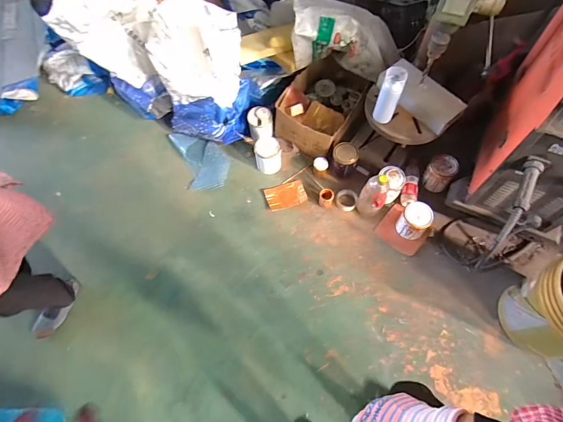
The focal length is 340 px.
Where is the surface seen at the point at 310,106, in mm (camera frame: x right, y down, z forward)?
(125, -448, 1470)

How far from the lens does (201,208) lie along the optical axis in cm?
143.1

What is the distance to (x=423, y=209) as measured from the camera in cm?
124.2

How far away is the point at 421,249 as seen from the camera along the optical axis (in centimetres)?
132.4

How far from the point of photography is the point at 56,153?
58.26 inches

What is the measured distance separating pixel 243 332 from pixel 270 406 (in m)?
0.249

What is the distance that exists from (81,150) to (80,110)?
0.294 m

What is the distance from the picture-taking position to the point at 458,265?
129.6cm

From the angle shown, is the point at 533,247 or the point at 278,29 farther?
the point at 278,29

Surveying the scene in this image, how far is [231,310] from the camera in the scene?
4.107ft

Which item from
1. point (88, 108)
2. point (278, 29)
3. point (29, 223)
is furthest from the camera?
point (88, 108)

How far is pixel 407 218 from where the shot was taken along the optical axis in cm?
126.0

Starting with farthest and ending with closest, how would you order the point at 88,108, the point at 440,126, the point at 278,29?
the point at 88,108 > the point at 278,29 > the point at 440,126

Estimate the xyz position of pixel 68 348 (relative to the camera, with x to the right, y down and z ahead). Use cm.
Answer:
(-74.9, 48.6, 120.4)

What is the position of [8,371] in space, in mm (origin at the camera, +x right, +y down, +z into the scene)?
(-936, 551, 1175)

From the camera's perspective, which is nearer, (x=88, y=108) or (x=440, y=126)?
(x=440, y=126)

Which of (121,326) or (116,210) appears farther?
(116,210)

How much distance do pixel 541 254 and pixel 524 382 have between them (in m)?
0.455

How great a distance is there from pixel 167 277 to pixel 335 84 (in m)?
1.094

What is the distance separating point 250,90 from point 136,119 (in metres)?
0.564

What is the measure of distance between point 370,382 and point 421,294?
36.0 cm

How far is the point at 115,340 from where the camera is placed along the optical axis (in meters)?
1.222

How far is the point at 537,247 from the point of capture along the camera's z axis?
4.224 ft
